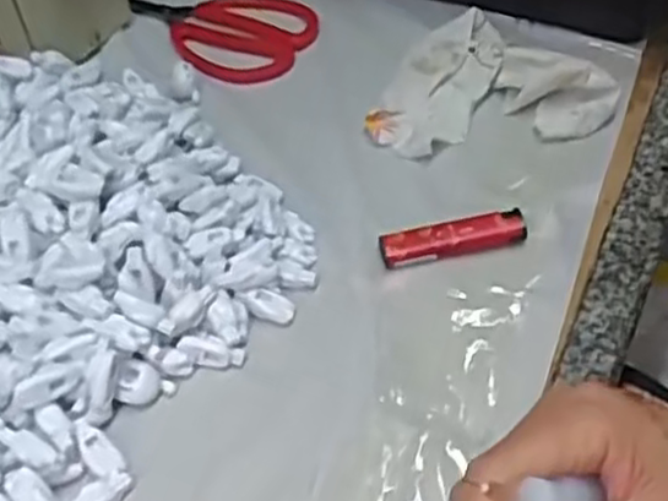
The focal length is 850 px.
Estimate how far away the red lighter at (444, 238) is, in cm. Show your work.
Endpoints: (380, 252), (526, 224)
Physical span: about 7.6 cm
Span in the image = sqrt((526 - 380)^2 + (252 - 224)^2) = 149 px
Depth = focal length * physical span / span in the image = 850 * 7.6 / 149 = 43.4 cm
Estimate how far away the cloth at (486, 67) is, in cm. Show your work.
Endpoints: (365, 116), (620, 84)
Physical span: about 15.1 cm
Span in the image = sqrt((620 - 365)^2 + (116 - 84)^2) = 257 px
Depth = focal length * physical span / span in the image = 850 * 15.1 / 257 = 49.9 cm
